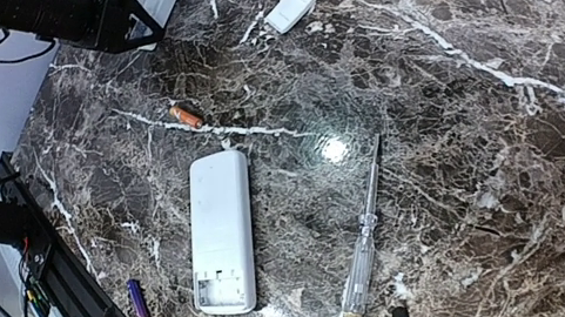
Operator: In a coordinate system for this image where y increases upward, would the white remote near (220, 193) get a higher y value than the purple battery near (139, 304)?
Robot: yes
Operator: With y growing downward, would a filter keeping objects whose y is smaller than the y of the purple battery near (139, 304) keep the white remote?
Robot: yes
